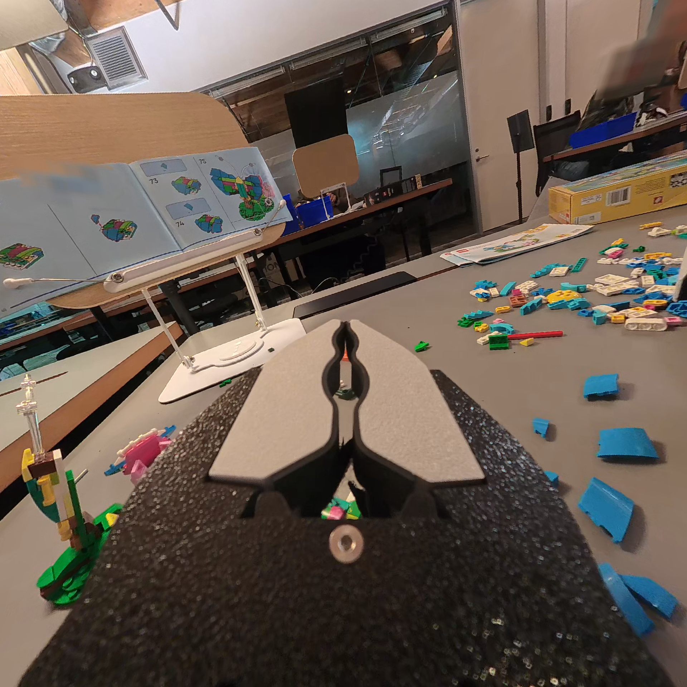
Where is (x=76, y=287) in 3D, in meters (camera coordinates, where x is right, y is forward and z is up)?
(-0.298, 0.322, 0.062)

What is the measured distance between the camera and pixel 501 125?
3544 millimetres

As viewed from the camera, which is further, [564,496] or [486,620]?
[564,496]

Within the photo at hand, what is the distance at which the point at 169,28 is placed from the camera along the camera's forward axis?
282.5 centimetres

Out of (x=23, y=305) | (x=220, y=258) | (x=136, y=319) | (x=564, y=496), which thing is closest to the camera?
(x=564, y=496)

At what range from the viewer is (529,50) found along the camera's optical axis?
327.8 cm

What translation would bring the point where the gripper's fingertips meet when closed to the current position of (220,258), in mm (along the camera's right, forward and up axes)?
(-179, 272, 113)

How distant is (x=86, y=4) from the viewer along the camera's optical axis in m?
2.645

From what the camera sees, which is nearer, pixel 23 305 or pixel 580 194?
pixel 23 305

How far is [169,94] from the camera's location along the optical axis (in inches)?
16.05

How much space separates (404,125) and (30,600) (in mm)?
4382

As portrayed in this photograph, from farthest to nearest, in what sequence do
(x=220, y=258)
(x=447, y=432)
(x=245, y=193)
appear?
(x=245, y=193), (x=220, y=258), (x=447, y=432)

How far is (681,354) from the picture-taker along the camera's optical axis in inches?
7.97

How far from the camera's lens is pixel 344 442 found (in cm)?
22.5

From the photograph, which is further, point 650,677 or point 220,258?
point 220,258

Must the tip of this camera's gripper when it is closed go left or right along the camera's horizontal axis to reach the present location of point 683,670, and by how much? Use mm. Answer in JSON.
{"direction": "right", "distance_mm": 107}

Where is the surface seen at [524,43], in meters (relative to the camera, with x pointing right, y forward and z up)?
(2.041, 3.246, 3.375)

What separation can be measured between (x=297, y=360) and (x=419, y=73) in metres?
4.505

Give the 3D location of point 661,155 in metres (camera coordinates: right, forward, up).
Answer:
(2.836, 2.574, 1.679)

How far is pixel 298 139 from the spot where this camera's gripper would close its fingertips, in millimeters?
1679

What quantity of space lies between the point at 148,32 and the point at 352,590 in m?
4.558

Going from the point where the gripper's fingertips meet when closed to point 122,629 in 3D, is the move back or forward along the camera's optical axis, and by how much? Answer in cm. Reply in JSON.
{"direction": "back", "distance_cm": 10.3}

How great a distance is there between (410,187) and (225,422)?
189.7 cm

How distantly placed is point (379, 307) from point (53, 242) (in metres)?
0.414

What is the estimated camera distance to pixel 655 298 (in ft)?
0.856

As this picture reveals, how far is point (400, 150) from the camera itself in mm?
3545

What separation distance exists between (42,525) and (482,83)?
4.825 m
